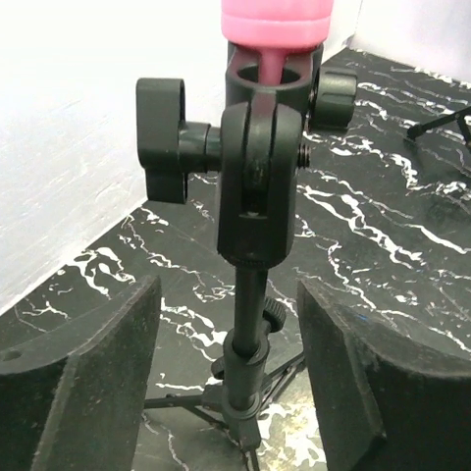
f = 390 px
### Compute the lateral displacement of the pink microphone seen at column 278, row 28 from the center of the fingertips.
Right 14 mm.

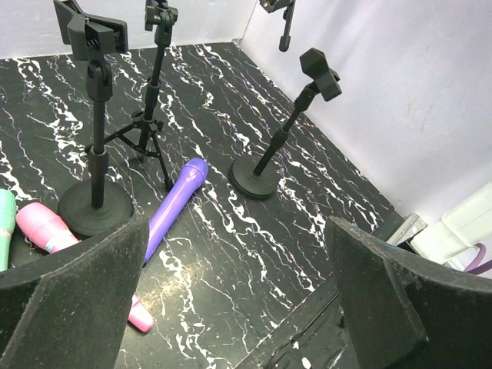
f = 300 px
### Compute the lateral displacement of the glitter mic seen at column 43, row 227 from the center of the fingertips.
Left 262 mm.

